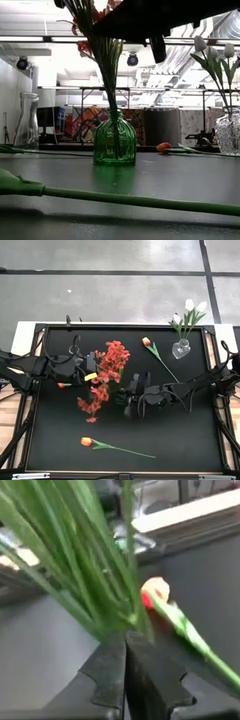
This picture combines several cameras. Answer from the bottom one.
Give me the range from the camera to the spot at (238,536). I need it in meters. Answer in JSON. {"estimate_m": 0.555}
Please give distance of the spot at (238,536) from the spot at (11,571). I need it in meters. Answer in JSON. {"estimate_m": 0.384}
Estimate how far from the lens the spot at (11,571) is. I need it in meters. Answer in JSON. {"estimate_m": 0.487}
